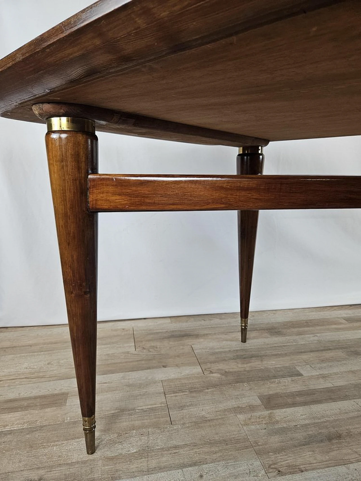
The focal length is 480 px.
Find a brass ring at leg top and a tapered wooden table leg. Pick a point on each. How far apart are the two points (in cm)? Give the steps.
Brass ring at leg top: pixel (70, 124), depth ~ 86.4 cm
Tapered wooden table leg: pixel (76, 247), depth ~ 88.3 cm
Difference in the image plane ~ 22.4 cm
Depth difference = 88.3 - 86.4 = 1.9 cm
Total distance = sqrt(difference in the image plane**2 + depth difference**2) = sqrt(22.4**2 + 1.9**2) = 22.5 cm
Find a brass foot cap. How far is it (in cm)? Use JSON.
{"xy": [89, 433], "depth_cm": 98.7}
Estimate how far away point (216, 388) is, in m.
1.265
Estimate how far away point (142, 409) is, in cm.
117.1
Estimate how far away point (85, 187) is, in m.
0.854
